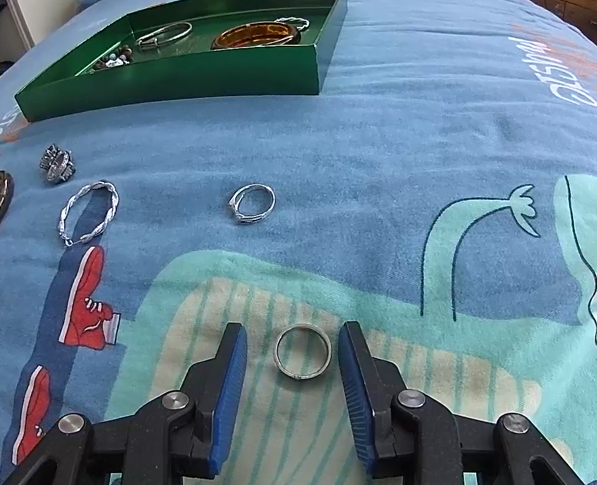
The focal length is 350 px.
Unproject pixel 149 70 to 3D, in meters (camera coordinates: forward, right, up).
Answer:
(0.211, -0.104, 0.120)

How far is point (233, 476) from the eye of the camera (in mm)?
92

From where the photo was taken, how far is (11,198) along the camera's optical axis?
192 mm

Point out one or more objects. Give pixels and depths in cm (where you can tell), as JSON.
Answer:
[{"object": "plain silver ring", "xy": [304, 377]}, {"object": "setting", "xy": [238, 208], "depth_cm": 15.3}, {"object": "twisted silver bracelet", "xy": [85, 190]}]

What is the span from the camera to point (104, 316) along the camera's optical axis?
12.9cm

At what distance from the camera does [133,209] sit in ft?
0.528

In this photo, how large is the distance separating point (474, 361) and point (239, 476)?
84mm

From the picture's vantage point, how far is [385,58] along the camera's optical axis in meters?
0.234

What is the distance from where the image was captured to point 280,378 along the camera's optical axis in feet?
0.360

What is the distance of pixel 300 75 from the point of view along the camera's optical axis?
0.198m

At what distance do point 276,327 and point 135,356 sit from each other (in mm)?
56

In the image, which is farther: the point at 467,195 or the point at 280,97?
the point at 280,97

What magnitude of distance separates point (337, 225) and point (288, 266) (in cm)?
2.6

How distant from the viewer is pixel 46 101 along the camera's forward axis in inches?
9.57

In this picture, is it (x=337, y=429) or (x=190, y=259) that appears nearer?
(x=337, y=429)

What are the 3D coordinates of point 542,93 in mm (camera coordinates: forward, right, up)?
(190, 175, 106)

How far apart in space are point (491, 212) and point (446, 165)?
34 millimetres
